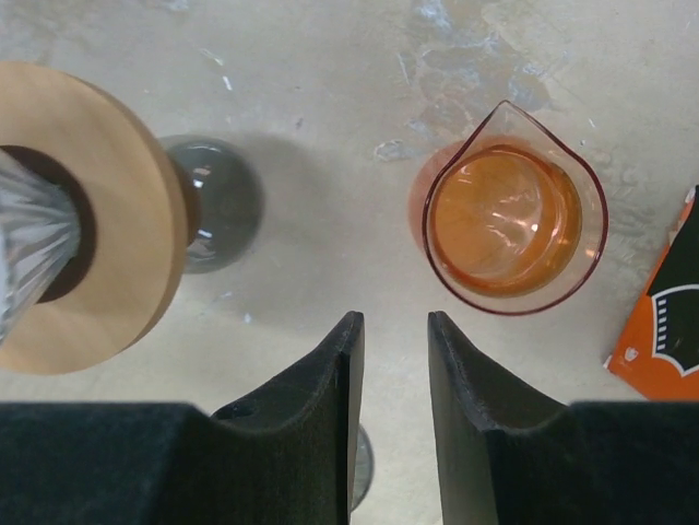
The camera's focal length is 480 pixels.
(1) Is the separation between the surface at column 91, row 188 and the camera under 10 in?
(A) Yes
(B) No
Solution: A
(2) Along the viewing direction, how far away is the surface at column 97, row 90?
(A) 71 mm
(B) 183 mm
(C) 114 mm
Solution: B
